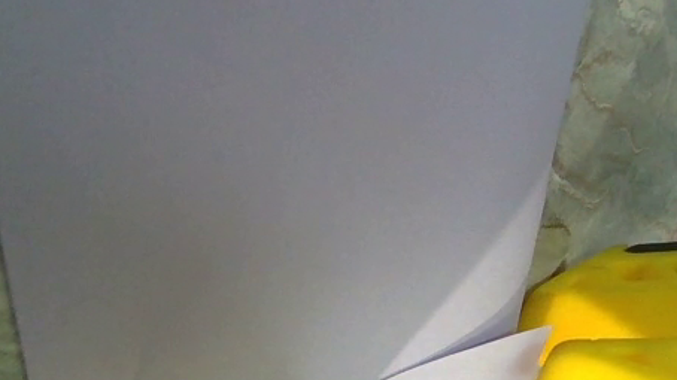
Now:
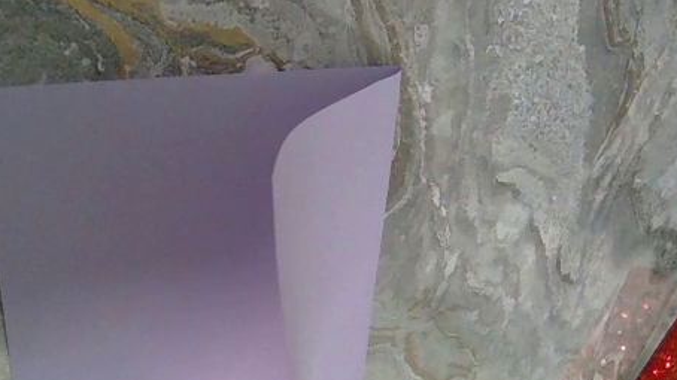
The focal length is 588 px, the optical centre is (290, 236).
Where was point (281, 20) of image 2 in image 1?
out of view
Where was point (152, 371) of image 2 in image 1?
[51, 227]
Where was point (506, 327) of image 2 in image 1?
[670, 89]
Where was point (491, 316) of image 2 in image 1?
[652, 71]
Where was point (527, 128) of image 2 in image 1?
out of view
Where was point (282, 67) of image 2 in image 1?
out of view
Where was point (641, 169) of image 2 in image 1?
out of view
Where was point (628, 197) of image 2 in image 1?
out of view
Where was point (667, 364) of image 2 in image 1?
out of view
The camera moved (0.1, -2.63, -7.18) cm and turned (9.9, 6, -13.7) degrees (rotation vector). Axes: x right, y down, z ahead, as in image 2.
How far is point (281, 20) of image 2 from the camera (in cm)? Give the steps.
In image 1: out of view, so can't triangulate
Depth: about 11.5 cm
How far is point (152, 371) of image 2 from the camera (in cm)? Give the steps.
In image 1: (51, 227)
Lens distortion: small
With the camera's turn undone = (51, 227) rotated by (-9.9, -6, 13.7) degrees = (-28, 263)
Parallax in x = -28 - 152 = -180 px
Pixels from centre = -28 - 290 = -318 px
Depth = (focal length * move right - pixels from centre * move ahead) / parallax = (588 * 0.1 - (-318) * (-7.18)) / (-180) = (58.8 - 2283.24) / (-180) = -2224.44 / (-180) = 12.4 cm
